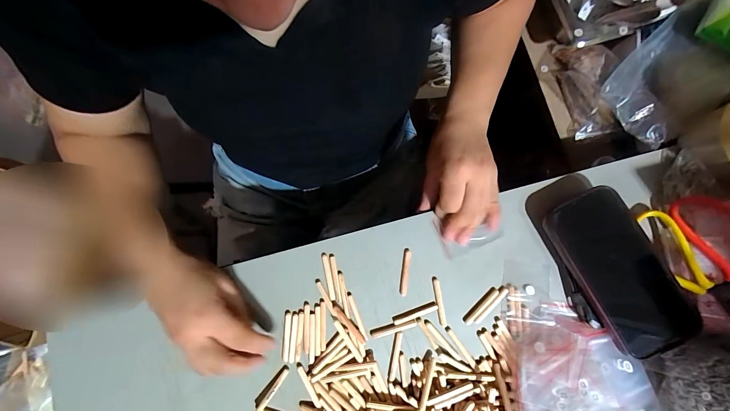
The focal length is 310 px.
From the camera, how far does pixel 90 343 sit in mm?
341

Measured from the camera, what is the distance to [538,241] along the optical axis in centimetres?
35.0

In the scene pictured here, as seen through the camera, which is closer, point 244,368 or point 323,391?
point 244,368

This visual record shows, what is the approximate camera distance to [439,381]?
32.1cm

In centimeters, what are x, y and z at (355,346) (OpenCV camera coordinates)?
(-1.0, 14.8, 32.9)

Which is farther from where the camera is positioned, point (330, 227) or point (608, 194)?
point (330, 227)

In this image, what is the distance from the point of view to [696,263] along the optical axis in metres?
0.313

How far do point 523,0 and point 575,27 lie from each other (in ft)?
0.311

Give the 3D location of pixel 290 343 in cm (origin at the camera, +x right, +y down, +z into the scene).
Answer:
(-7.9, 14.7, 33.4)

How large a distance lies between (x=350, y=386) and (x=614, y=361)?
0.262m

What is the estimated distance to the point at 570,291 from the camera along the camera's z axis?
0.335 meters

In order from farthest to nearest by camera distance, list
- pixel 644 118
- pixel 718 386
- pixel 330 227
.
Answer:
pixel 330 227, pixel 644 118, pixel 718 386

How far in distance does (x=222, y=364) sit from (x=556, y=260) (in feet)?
1.152

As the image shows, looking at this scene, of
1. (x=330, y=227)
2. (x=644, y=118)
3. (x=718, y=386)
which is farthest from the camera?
(x=330, y=227)

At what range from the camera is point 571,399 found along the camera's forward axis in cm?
29.3

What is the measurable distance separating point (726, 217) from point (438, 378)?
336 mm

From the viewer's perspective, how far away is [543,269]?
34.4cm

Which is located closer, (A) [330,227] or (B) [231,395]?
(B) [231,395]

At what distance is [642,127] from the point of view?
366 millimetres

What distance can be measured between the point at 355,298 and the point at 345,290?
0.047ft

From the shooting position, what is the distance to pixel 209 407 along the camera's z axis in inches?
13.00

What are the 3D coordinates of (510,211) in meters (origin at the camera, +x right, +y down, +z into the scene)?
(0.166, 0.006, 0.358)

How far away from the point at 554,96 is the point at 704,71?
0.484 ft
